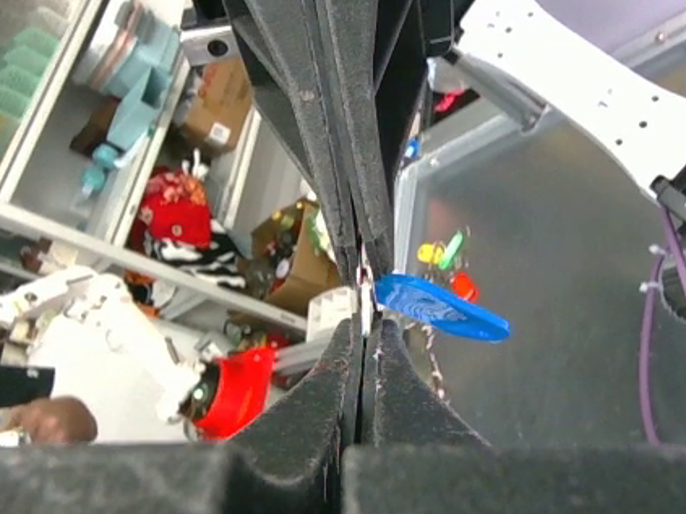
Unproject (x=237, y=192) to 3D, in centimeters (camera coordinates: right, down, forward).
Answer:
(-34.9, -21.8, 216.8)

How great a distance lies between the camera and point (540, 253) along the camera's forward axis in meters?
0.654

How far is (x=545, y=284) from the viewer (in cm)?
63.2

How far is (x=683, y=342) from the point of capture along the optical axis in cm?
48.7

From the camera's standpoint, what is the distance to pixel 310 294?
2161mm

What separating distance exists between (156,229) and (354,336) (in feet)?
6.303

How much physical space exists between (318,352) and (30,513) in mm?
877

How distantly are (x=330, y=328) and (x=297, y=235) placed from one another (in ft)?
1.229

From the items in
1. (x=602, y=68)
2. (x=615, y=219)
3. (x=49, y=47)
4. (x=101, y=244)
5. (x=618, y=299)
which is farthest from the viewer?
(x=49, y=47)

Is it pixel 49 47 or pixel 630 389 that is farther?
pixel 49 47

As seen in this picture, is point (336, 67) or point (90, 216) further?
point (90, 216)

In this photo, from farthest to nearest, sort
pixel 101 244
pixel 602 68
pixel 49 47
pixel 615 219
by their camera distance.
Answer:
1. pixel 49 47
2. pixel 101 244
3. pixel 615 219
4. pixel 602 68

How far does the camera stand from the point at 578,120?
1.382 feet

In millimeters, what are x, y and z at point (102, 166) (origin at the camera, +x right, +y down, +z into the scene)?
(-804, -307, 2209)

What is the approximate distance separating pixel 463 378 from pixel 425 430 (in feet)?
2.032

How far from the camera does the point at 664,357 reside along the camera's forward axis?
496mm

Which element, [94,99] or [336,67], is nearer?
[336,67]

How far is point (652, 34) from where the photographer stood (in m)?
0.636

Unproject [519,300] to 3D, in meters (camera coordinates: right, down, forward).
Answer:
(0.185, 0.046, 0.655)

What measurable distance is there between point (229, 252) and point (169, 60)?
2.222 ft

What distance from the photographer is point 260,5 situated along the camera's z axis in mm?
129

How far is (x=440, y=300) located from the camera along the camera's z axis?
6.01 inches

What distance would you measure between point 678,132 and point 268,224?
2021mm
